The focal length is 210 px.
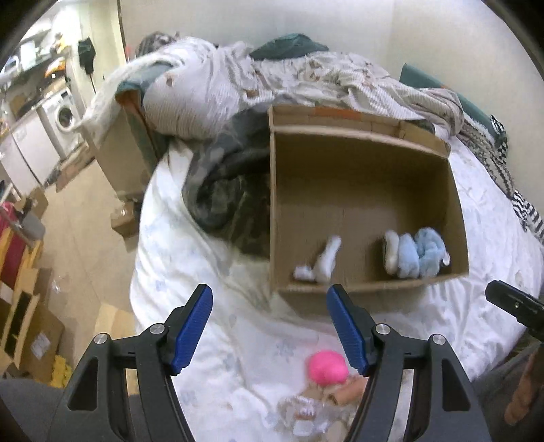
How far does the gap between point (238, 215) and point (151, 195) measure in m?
0.225

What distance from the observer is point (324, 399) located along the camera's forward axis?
188 millimetres

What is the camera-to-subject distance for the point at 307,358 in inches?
8.76

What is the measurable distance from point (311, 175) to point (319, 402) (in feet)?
1.091

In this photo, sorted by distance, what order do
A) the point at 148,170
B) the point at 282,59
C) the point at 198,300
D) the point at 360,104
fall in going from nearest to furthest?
the point at 198,300, the point at 360,104, the point at 148,170, the point at 282,59

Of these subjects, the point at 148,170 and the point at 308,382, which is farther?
the point at 148,170

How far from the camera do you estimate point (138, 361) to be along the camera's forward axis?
0.051 metres

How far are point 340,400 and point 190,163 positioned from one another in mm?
497

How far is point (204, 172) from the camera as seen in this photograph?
29.9 centimetres

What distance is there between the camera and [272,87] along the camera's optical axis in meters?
0.676

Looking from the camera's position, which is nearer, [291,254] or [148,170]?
[291,254]

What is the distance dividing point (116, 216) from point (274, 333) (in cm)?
94.2

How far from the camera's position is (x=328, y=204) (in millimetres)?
320

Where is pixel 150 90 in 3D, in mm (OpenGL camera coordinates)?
(-270, 319, -336)

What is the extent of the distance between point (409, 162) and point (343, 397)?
343 millimetres

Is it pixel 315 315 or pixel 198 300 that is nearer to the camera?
pixel 198 300

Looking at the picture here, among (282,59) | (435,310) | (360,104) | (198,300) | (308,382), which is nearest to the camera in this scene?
(198,300)

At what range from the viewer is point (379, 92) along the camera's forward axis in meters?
0.419

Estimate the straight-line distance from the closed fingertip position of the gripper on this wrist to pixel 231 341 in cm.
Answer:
15.3

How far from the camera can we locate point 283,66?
3.211ft

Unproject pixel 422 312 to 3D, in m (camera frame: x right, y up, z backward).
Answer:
(0.242, -0.128, -0.248)

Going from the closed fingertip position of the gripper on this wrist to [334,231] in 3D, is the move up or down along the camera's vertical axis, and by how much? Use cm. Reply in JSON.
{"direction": "up", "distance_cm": 3.4}

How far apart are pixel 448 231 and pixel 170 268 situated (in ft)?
1.434

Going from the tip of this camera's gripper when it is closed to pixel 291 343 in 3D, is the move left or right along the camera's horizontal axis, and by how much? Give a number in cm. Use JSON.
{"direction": "right", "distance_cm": 2.8}

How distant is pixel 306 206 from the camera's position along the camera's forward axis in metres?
0.320

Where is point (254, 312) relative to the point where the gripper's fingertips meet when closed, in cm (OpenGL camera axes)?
(-1.9, -6.7, -11.7)

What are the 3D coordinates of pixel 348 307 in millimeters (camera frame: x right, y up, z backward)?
(36, -35, -86)
